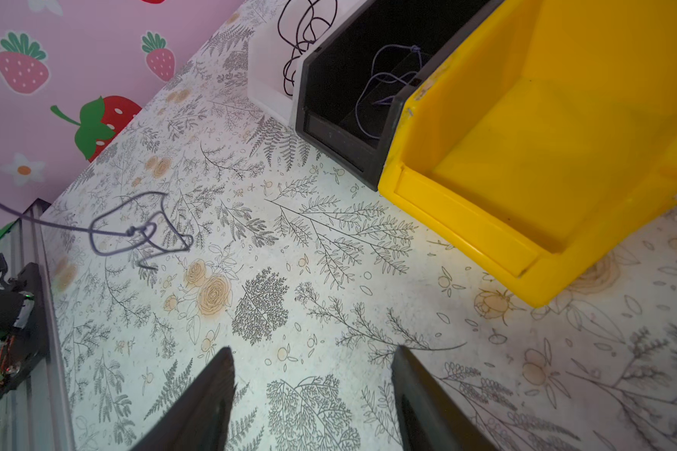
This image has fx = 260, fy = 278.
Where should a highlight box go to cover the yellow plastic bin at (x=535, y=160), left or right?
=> right
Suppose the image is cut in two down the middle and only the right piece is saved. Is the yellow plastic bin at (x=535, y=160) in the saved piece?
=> yes
